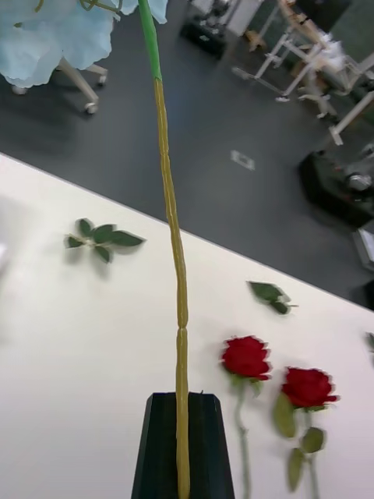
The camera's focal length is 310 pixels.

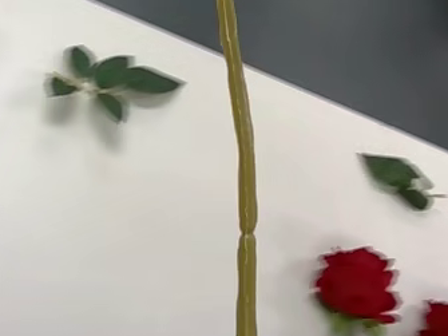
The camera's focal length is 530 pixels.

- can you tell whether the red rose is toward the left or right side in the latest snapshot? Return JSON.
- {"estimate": "right"}
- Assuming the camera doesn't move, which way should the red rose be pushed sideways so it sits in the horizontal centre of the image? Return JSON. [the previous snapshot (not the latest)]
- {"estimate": "left"}
